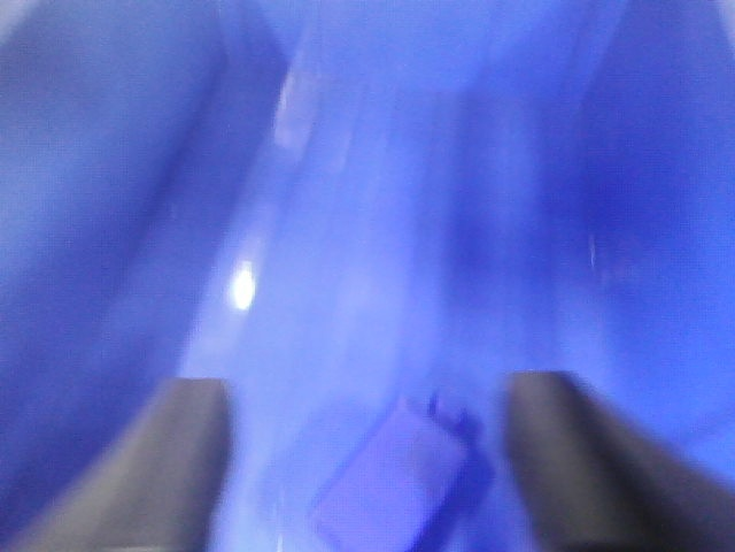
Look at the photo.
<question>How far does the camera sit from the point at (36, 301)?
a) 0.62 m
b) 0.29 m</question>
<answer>b)</answer>
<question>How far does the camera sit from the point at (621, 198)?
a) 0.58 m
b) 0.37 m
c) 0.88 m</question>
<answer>b)</answer>
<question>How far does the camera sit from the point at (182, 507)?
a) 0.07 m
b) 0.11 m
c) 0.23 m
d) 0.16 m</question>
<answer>a)</answer>
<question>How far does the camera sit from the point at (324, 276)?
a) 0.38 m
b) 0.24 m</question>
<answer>a)</answer>
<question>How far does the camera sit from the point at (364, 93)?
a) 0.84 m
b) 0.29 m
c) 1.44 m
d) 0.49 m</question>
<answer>d)</answer>
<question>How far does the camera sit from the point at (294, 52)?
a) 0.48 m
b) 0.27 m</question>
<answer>a)</answer>
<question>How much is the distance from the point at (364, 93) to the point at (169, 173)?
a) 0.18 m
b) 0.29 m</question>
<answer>a)</answer>
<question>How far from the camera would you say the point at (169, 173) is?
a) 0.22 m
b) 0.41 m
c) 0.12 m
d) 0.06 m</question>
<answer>b)</answer>
